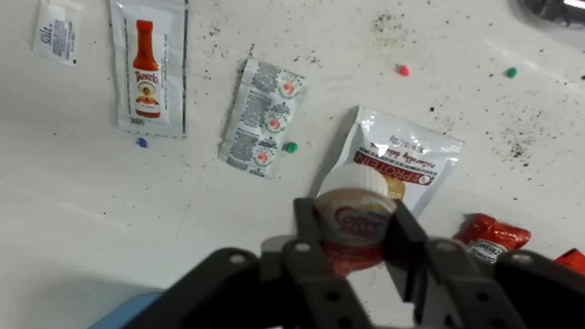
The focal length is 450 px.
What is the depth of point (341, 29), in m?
0.24
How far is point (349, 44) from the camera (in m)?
0.25
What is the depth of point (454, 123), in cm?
26.6
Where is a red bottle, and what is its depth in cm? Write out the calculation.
Location: (144, 63)
Opposite edges: (143, 20), (149, 118)
Apparent size = sqrt((149 - 143)^2 + (118 - 20)^2) = 98 px
Real size ≈ 5.9 cm
Distance from the camera = focal length * real size / apparent size = 450 * 5.9 / 98 = 27.1 cm
